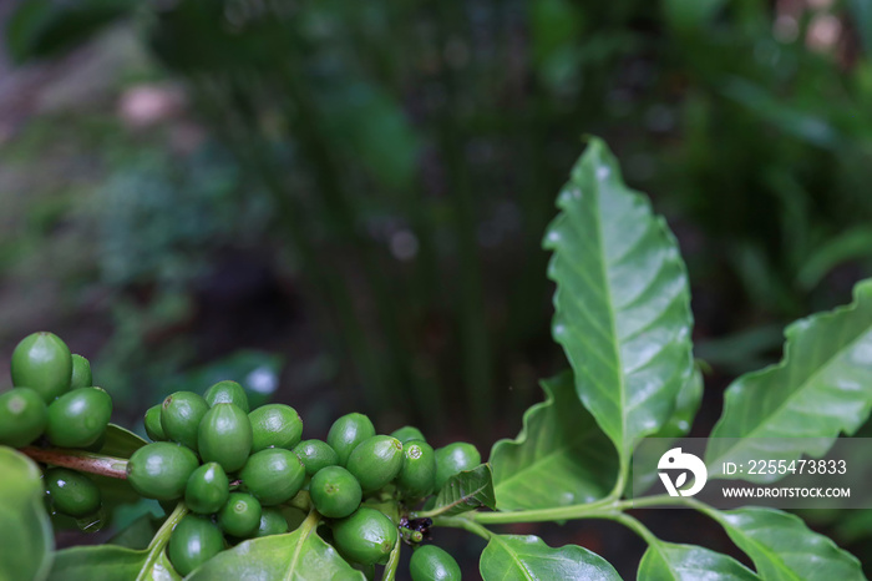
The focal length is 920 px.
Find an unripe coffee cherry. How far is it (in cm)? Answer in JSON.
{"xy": [161, 470], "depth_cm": 17.0}
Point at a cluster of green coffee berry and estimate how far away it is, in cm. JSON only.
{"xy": [277, 471], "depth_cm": 17.5}
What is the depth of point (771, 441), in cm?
23.6
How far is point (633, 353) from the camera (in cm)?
24.4
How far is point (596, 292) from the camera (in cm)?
25.3
